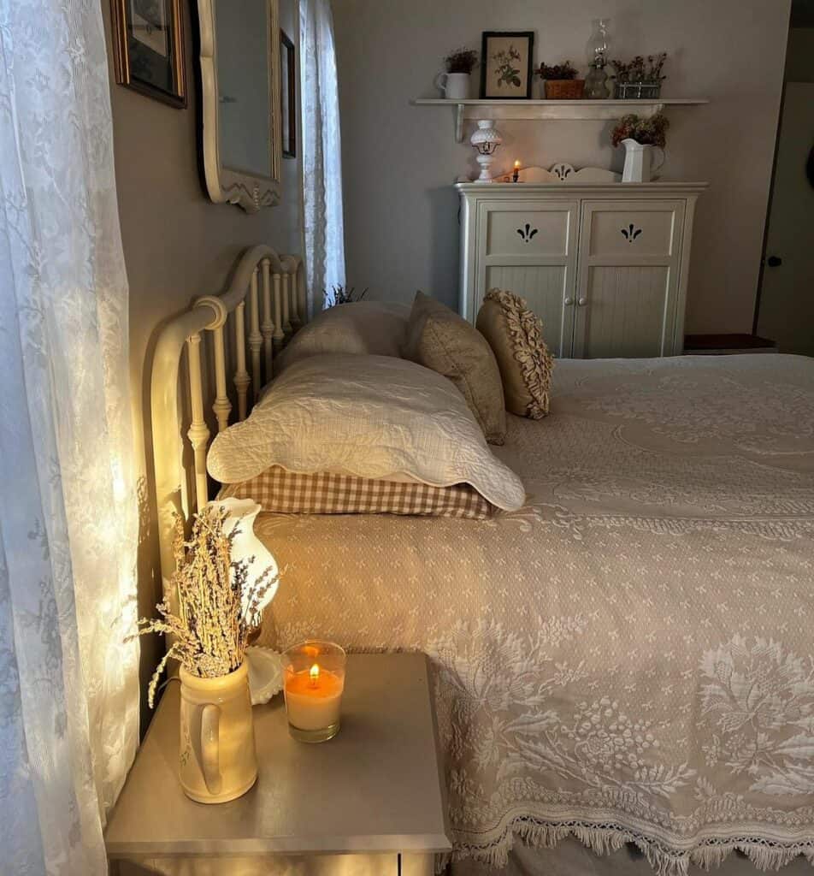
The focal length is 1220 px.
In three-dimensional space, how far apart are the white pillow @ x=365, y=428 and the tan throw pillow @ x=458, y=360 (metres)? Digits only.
0.50
